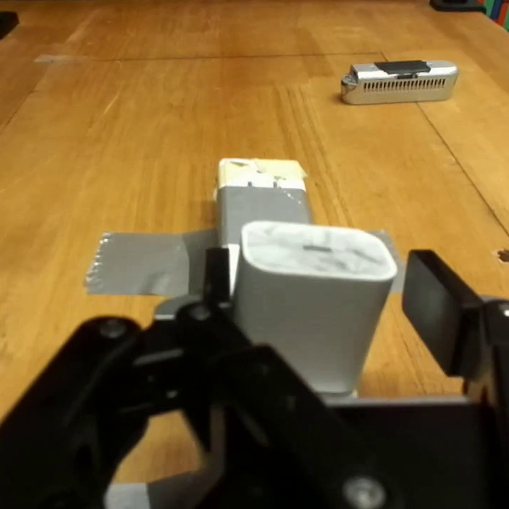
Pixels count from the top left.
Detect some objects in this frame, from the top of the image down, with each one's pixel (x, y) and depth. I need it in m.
silver metal device: [401, 81]; 0.398 m
gray tape: [237, 206]; 0.242 m
gray tape: [169, 265]; 0.256 m
white rectangular block: [317, 295]; 0.140 m

